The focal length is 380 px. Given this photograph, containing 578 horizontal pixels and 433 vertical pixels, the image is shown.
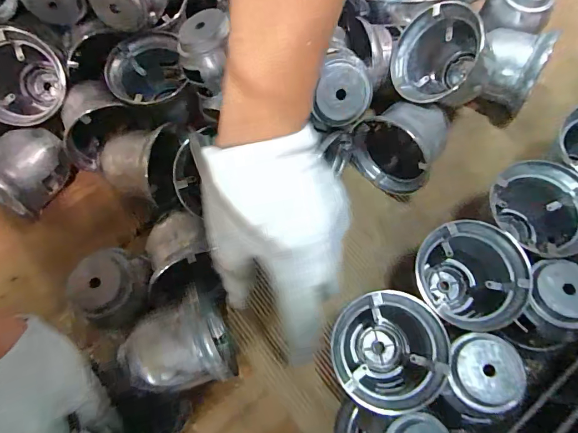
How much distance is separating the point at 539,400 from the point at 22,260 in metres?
0.532

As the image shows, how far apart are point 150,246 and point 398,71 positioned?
314mm

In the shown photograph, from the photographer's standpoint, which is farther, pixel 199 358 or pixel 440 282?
pixel 440 282

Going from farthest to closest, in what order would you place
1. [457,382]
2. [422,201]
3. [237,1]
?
[422,201] → [457,382] → [237,1]

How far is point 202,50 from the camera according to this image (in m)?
0.349

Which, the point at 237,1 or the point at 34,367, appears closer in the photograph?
the point at 237,1

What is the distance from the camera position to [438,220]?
0.427 m

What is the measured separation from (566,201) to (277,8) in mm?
326

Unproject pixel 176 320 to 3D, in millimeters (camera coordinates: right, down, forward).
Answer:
(-92, 85, 312)

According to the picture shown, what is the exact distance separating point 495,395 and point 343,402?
131 mm

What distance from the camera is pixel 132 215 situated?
426mm

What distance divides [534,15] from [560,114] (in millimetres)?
129

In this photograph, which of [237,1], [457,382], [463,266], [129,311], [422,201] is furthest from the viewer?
[422,201]

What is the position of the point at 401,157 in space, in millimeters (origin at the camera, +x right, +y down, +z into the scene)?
(129, -69, 443)

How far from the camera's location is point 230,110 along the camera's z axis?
8.94 inches

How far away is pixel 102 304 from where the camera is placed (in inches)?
12.89

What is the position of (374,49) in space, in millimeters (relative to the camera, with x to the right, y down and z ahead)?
(89, -175, 401)

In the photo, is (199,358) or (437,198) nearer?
(199,358)

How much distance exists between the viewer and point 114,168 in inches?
15.25

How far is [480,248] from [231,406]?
0.952 ft

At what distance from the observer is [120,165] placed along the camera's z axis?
0.384 meters

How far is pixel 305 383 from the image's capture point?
370 mm

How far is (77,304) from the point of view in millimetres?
329
